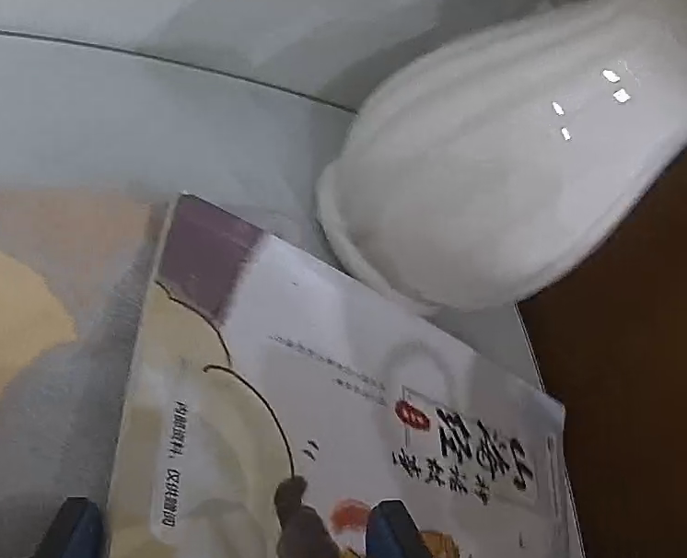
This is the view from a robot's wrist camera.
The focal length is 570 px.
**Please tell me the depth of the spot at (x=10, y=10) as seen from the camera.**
Somewhere near 14.0 cm.

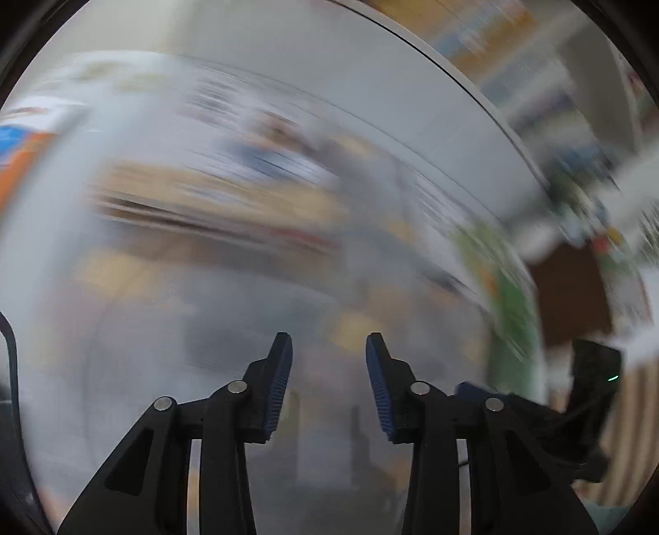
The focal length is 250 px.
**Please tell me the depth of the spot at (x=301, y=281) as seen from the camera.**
Somewhere near 19.1 cm.

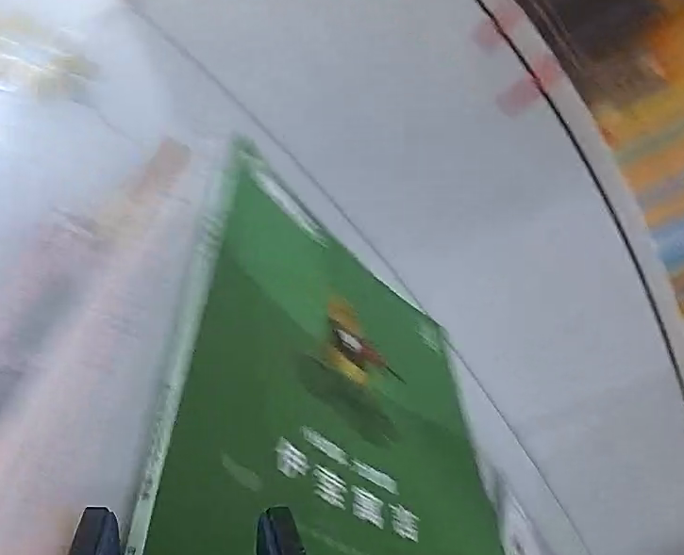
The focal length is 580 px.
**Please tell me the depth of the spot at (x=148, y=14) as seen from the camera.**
Somewhere near 32.4 cm.

